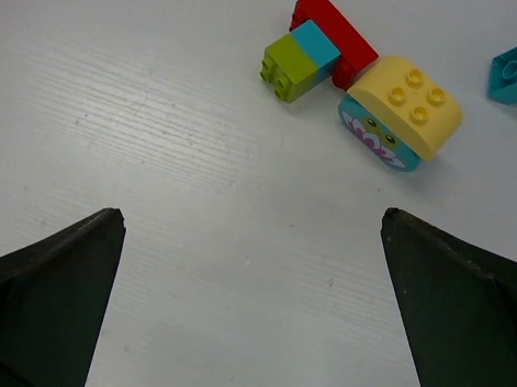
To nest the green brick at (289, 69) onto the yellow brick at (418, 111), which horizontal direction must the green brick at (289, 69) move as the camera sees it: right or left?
right
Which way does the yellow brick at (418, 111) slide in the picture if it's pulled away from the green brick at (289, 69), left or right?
right
